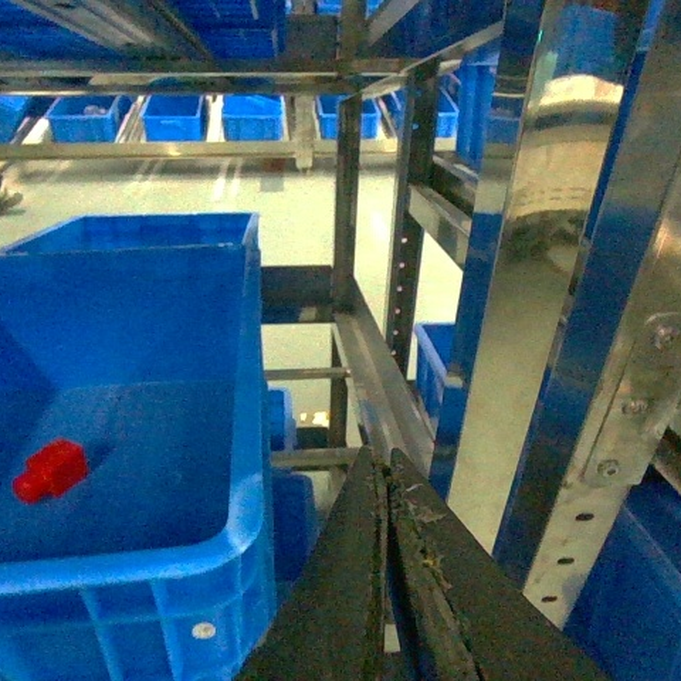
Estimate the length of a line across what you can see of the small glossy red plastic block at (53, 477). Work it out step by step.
Real size: about 4.3 cm
Endpoints: (35, 453), (64, 491)
Size in pixels = sqrt((64 - 35)^2 + (491 - 453)^2) = 48 px
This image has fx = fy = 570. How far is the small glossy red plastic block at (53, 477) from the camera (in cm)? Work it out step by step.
Depth = focal length * real size / size in pixels = 570 * 4.3 / 48 = 51.1 cm
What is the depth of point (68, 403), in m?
0.637
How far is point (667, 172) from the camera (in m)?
0.256
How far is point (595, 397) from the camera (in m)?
0.330
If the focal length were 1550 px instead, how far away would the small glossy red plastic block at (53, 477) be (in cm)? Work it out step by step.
Depth = focal length * real size / size in pixels = 1550 * 4.3 / 48 = 138.9 cm
